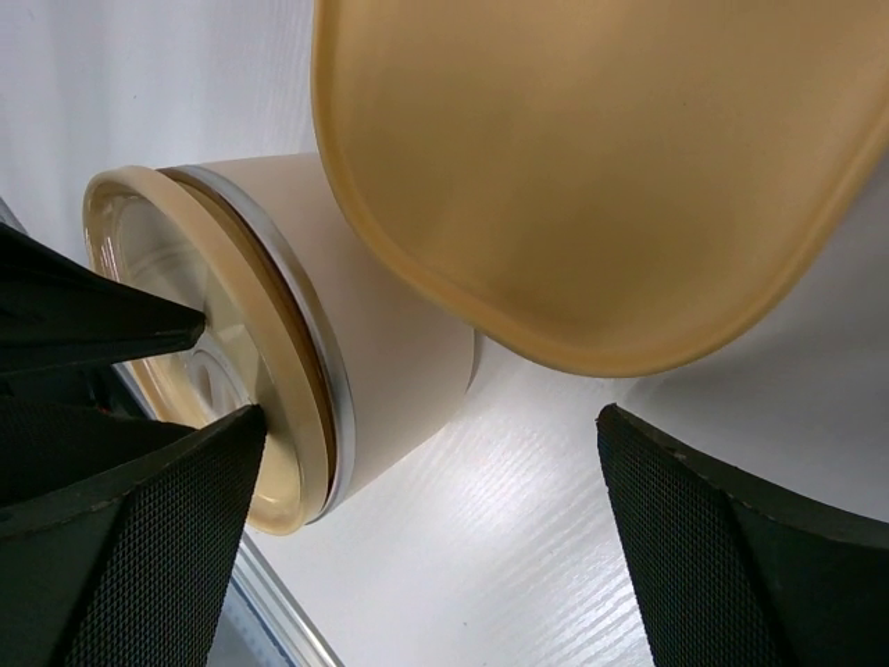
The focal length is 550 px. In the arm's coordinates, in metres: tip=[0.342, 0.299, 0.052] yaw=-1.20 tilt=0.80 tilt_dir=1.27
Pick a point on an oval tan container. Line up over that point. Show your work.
Oval tan container: at (356, 368)
Where the gripper would land: (506, 363)
Error right in the picture ≈ -0.007 m
Error up in the picture ≈ 0.018 m
Picture right, in the arm's axes = (cos(yaw), sin(yaw)) = (cos(-1.20), sin(-1.20)) = (0.362, -0.932)
Picture up, in the arm's axes = (-sin(yaw), cos(yaw)) = (0.932, 0.362)
Move = error right × picture right + error up × picture up = -0.007 × (0.362, -0.932) + 0.018 × (0.932, 0.362) = (0.014, 0.013) m
Goal = tip + move = (0.342, 0.299) + (0.014, 0.013) = (0.356, 0.312) m
Length of the move = √(0.014² + 0.013²) = 0.019 m
Lined up already (within 0.02 m)? 0.019 < 0.02, so yes
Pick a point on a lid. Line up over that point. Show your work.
Lid: at (606, 179)
Where the gripper would land: (506, 363)
Error right in the picture ≈ 0.047 m
Error up in the picture ≈ 0.068 m
Picture right, in the arm's axes = (cos(yaw), sin(yaw)) = (cos(-1.20), sin(-1.20)) = (0.362, -0.932)
Picture up, in the arm's axes = (-sin(yaw), cos(yaw)) = (0.932, 0.362)
Move = error right × picture right + error up × picture up = 0.047 × (0.362, -0.932) + 0.068 × (0.932, 0.362) = (0.080, -0.019) m
Goal = tip + move = (0.342, 0.299) + (0.080, -0.019) = (0.422, 0.280) m
Length of the move = √(0.080² + (-0.019)²) = 0.082 m
Lined up already (within 0.02 m)? 0.082 ≥ 0.02, so no
